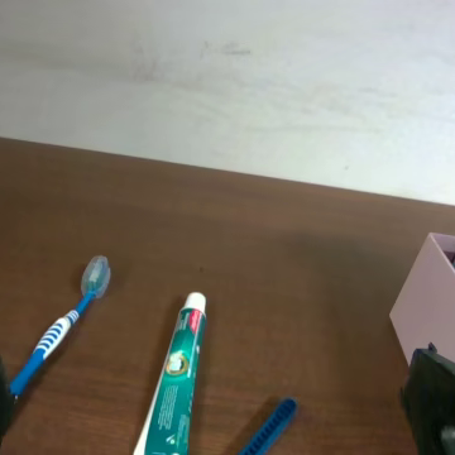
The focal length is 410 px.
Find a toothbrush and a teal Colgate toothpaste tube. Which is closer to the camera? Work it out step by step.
Toothbrush: pixel (99, 272), depth ≈ 35.2 cm
Teal Colgate toothpaste tube: pixel (166, 429), depth ≈ 24.5 cm
Comparison: 24.5 < 35.2
Answer: teal Colgate toothpaste tube
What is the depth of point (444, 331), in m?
0.287
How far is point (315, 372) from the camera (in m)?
0.314
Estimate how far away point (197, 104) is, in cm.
58.2
